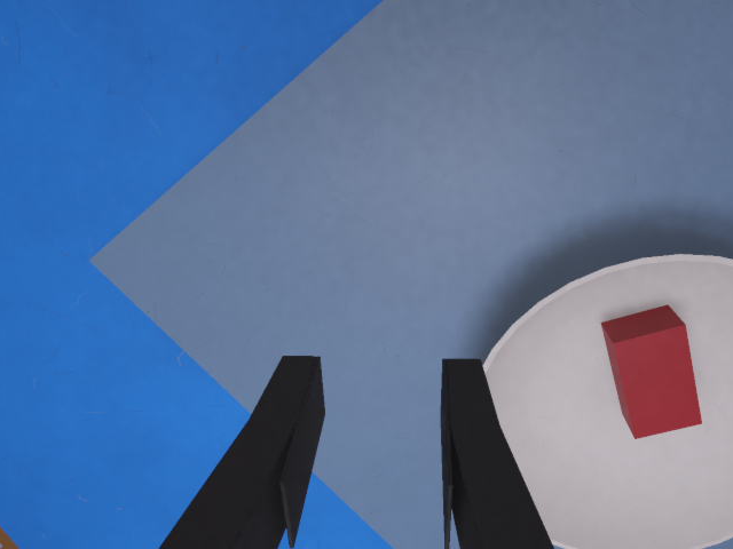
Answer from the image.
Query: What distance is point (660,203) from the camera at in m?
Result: roughly 0.26 meters
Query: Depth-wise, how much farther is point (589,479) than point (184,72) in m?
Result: roughly 0.05 meters
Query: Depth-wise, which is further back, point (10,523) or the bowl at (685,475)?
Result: point (10,523)
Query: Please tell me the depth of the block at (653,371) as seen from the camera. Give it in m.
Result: roughly 0.26 meters
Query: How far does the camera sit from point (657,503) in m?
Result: roughly 0.31 meters
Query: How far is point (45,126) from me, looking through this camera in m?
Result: roughly 0.28 meters
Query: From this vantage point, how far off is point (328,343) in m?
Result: roughly 0.31 meters
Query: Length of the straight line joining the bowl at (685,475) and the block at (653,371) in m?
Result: roughly 0.09 meters
